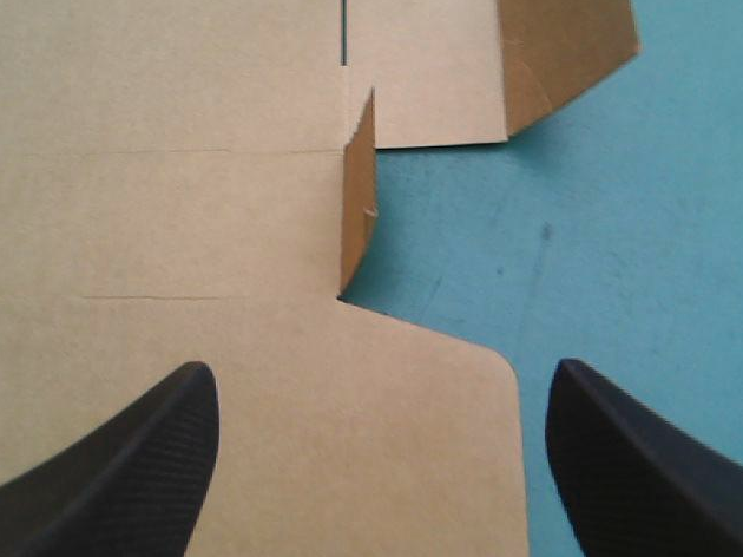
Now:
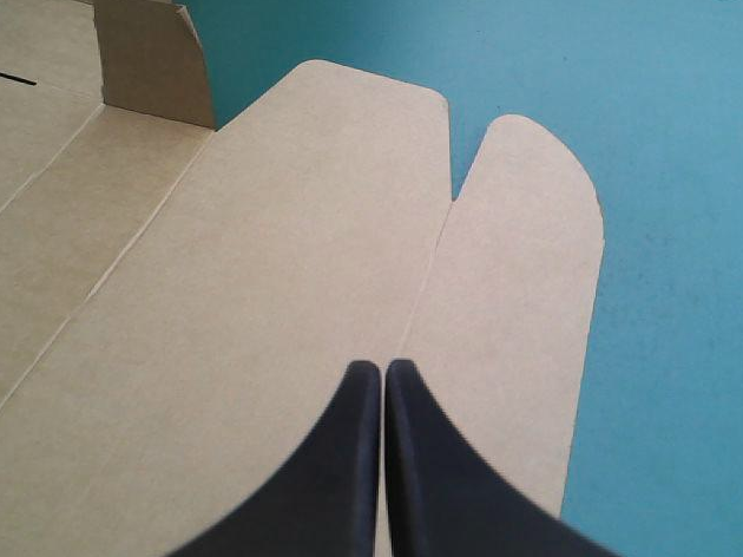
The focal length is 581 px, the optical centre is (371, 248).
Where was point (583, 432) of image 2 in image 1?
hidden
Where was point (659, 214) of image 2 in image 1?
[703, 172]
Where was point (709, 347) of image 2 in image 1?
[729, 337]
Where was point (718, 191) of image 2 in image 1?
out of view
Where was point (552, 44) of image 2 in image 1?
out of view
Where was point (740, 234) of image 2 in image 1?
out of view
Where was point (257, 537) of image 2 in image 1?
on the gripper
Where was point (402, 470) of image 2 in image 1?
on the gripper
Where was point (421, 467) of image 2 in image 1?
on the gripper
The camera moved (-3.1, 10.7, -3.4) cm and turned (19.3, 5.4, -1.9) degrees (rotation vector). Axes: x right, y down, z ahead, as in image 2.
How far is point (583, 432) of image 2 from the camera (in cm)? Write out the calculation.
Match in image 1: hidden, so can't triangulate
Depth ≈ 31.2 cm
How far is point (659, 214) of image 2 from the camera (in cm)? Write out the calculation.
Match in image 1: (703, 172)
Lens distortion: small
Without the rotation = (703, 172) rotated by (-19.3, -5.4, 1.9) degrees = (637, 379)
Parallax in y = 379 − 214 = 165 px
Pixels from centre = 379 − 248 = 131 px
Depth = (focal length × move down − pixels from centre × move ahead) ÷ parallax = (581 × 10.7 − 131 × (-3.4)) ÷ 165 = (6216.7 − (-445.4)) ÷ 165 = 6662.1 ÷ 165 = 40.4 cm
